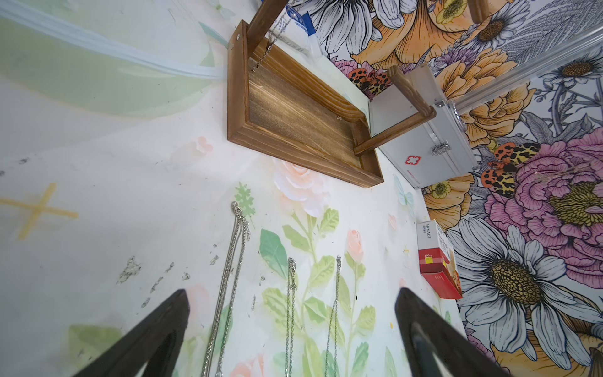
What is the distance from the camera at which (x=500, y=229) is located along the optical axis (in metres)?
0.601

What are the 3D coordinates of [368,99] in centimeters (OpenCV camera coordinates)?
(22.1, -23.5, 63.9)

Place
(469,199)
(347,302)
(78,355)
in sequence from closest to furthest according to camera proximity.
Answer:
(78,355) → (347,302) → (469,199)

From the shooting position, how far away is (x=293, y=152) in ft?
0.895

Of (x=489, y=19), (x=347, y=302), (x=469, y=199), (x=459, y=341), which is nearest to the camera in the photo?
(x=459, y=341)

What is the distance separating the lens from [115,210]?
0.148 m

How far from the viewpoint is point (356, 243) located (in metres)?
0.340

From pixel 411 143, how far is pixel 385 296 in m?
0.353

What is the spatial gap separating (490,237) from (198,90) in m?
0.811

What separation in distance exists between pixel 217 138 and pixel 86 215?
0.402 feet

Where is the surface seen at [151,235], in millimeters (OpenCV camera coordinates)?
(-107, 37, 158)

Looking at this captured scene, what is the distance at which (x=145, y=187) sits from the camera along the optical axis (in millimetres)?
166

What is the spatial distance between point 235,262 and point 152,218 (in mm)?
76

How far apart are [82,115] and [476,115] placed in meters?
0.954

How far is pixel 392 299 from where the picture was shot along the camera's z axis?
35.7 cm

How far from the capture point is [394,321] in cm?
33.8

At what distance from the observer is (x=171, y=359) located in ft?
0.265

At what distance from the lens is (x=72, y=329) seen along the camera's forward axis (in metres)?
0.118

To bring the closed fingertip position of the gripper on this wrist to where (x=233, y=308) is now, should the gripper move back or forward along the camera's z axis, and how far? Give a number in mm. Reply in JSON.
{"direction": "forward", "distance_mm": 85}

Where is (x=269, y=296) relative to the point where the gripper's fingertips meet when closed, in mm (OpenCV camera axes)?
(-25, 54, 111)

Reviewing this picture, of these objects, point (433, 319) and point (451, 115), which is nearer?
point (433, 319)

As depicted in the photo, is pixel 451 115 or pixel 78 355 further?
pixel 451 115

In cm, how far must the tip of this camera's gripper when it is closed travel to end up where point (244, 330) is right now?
11.6

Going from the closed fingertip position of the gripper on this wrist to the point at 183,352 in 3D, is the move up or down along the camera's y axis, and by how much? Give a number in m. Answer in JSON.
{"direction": "down", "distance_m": 0.061}

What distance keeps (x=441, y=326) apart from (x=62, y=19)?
0.991 ft

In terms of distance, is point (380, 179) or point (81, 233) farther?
point (380, 179)

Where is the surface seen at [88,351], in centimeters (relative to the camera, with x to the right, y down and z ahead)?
(-11.6, 8.9, 11.9)
